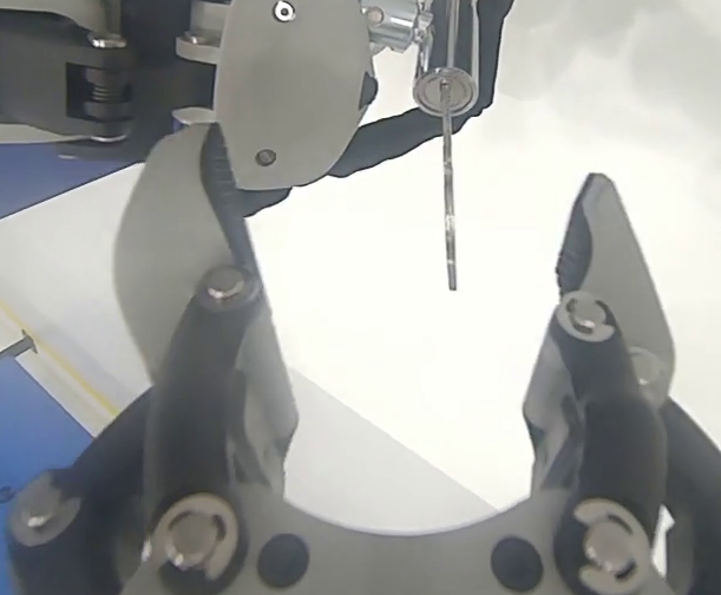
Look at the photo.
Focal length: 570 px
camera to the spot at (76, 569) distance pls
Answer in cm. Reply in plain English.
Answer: The camera is separated from the spot at (76, 569) by 7.6 centimeters.
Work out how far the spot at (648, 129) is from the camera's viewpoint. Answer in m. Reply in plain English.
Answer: In camera coordinates, the spot at (648, 129) has a depth of 0.347 meters.
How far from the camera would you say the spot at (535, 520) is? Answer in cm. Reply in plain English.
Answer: The camera sees the spot at (535, 520) at a depth of 7.0 centimeters.
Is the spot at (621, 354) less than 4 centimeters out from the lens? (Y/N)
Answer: N
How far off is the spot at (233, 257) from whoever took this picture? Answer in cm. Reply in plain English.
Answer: From the viewpoint of this photo, the spot at (233, 257) is 10.4 centimeters away.
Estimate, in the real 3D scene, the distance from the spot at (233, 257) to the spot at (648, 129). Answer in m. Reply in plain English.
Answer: Measured in 3D, the distance from the spot at (233, 257) to the spot at (648, 129) is 0.338 meters.
